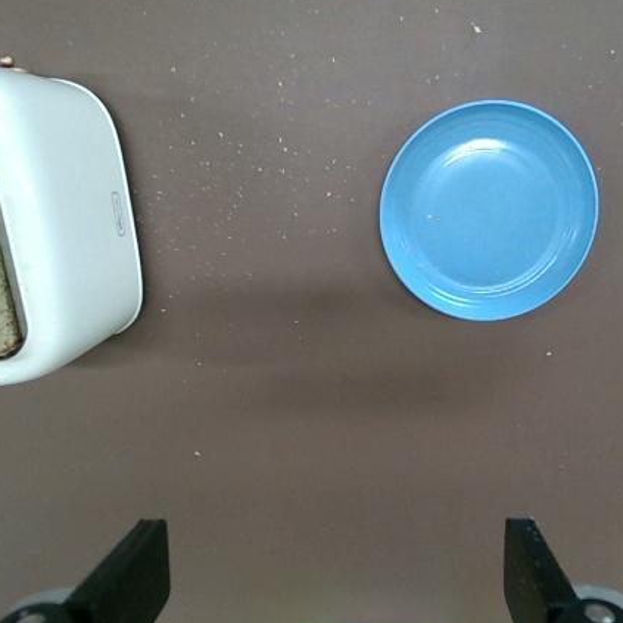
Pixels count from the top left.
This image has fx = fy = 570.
Please estimate how far the blue plate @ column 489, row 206 lies ahead of the gripper tips along its pointing axis. Give it in inches. No need to be exact. Answer in JSON.
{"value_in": 15}
Relative to my gripper, is the toaster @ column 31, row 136 on the left or the right? Answer in JSON.
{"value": "left"}
The gripper needs to line up with the blue plate; what side-to-side move does that take? Give it in inches. No need to be exact. Answer in JSON. Positive means right.
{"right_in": 5}
up or down in the picture so the gripper points at the blue plate
Answer in JSON.
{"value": "up"}
Moving forward 20 inches along where it's aimed, does the hand stay short of the toaster? Answer in JSON.
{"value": false}
What is the up/down distance the TCP must travel in the tool frame to align with the toaster? Give it in inches. No need to be exact. Answer in JSON. Count up as positive.
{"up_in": 6}
